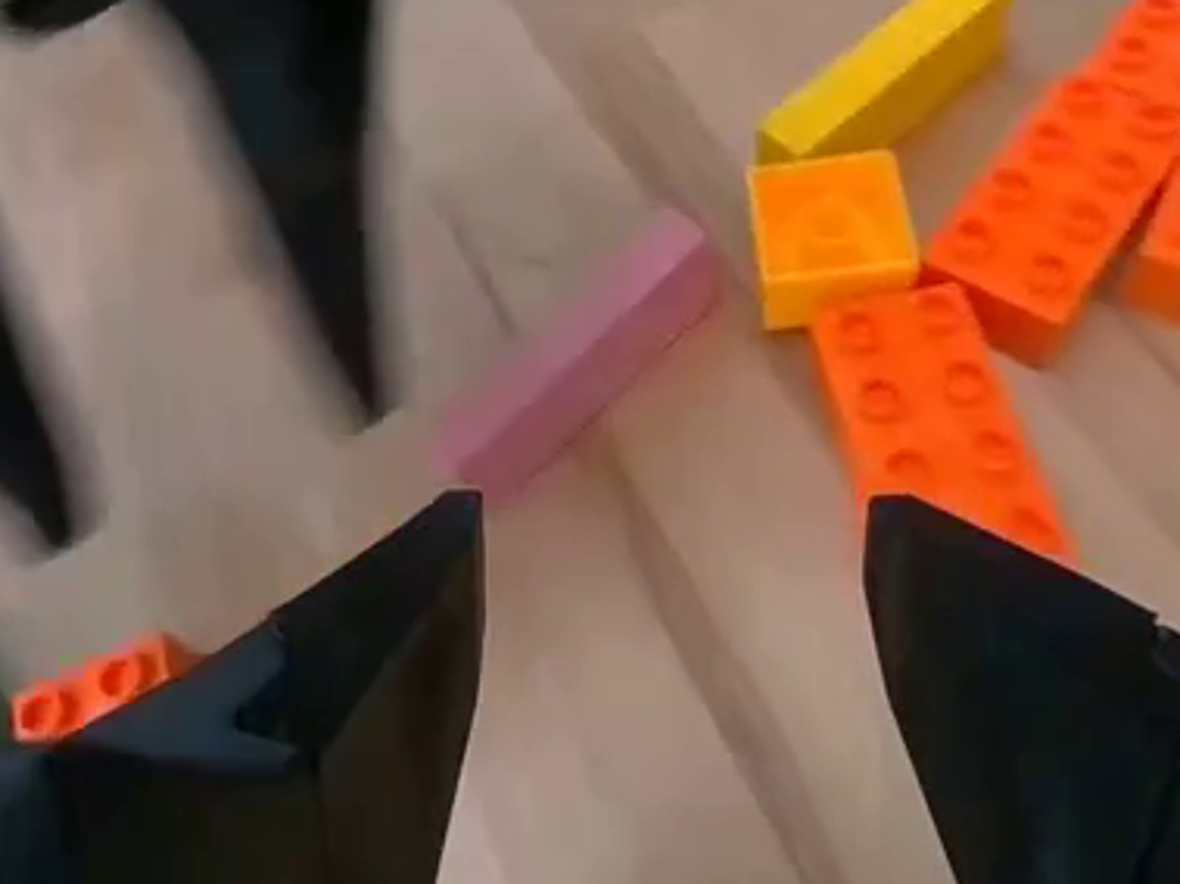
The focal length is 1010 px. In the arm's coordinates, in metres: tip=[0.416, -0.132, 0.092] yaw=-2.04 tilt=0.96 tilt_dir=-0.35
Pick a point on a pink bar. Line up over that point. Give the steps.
Pink bar: pixel (583, 353)
Spot straight below the gripper: (730, 763)
Gap right in the image: about -0.023 m
Gap up in the image: about 0.076 m
Image right, in the arm's axes = (cos(yaw), sin(yaw)) = (cos(-2.04), sin(-2.04)) = (-0.452, -0.892)
Image up, in the arm's axes = (-sin(yaw), cos(yaw)) = (0.892, -0.452)
Move = gap right * image right + gap up * image up = -0.023 * (-0.452, -0.892) + 0.076 * (0.892, -0.452) = (0.078, -0.014) m
Goal = tip + move = (0.416, -0.132) + (0.078, -0.014) = (0.494, -0.146) m
Distance to move = sqrt(0.078^2 + (-0.014)^2) = 0.079 m
Already lined up (within 0.02 m)? 0.079 >= 0.02, so no
